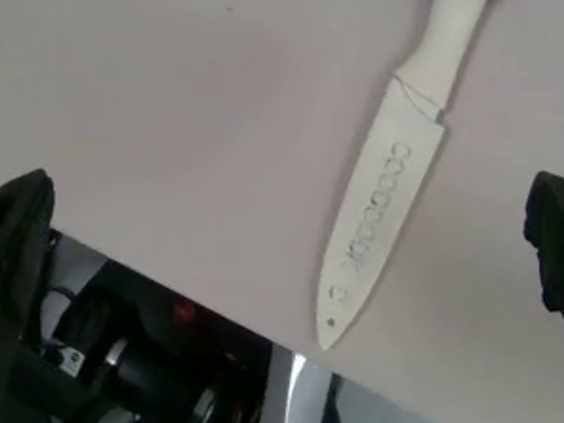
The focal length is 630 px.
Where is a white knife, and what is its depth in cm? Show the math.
Pixel: (408, 130)
Opposite edges: (385, 94), (440, 116)
Apparent span = sqrt((440 - 385)^2 + (116 - 94)^2) = 59 px
Physical span: about 2.3 cm
Distance from the camera = focal length * physical span / apparent span = 630 * 2.3 / 59 = 24.6 cm
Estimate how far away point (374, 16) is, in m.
0.25
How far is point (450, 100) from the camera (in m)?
0.25
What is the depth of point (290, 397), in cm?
85.4
